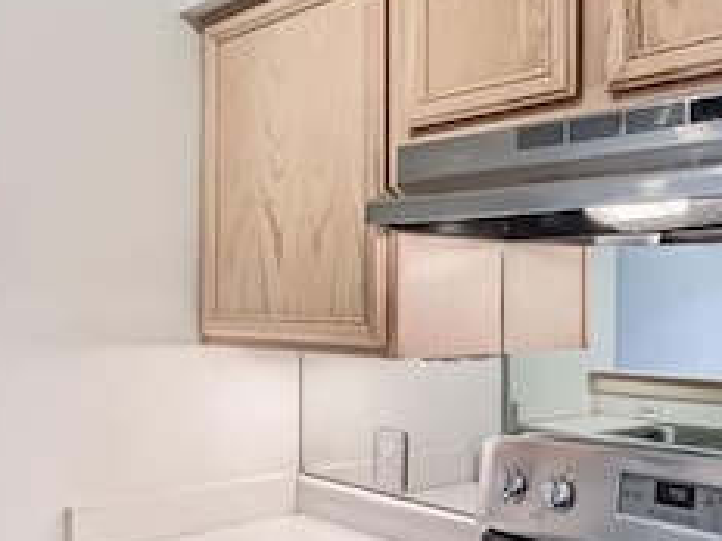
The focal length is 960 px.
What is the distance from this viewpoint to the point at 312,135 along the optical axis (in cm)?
191

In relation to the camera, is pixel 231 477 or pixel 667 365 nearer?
pixel 667 365

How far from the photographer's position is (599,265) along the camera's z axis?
186 centimetres

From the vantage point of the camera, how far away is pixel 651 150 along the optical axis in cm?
130

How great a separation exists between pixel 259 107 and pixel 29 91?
1.57 feet

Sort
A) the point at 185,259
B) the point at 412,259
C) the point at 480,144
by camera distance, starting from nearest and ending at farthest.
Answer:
the point at 480,144 < the point at 412,259 < the point at 185,259

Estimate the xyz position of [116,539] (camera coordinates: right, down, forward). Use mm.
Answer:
(-524, 573, 1985)

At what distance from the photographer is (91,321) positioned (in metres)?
1.98

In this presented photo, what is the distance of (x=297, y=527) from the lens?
2.20 meters

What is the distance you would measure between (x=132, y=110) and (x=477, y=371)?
0.93 meters

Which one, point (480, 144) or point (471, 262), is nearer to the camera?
point (480, 144)

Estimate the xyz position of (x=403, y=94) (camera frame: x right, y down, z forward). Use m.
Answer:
(0.07, -0.31, 1.74)

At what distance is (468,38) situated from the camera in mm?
1626

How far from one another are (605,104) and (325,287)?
654 millimetres

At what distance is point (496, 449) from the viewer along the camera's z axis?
5.92 feet

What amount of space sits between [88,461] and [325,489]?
22.6 inches

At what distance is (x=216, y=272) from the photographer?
2.13 meters

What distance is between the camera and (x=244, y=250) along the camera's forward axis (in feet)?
6.73

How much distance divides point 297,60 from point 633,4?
0.73 metres

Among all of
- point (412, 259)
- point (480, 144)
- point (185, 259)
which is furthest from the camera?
point (185, 259)

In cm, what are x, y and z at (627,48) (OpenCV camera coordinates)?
(36, -31, 141)

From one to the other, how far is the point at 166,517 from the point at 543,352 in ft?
2.88
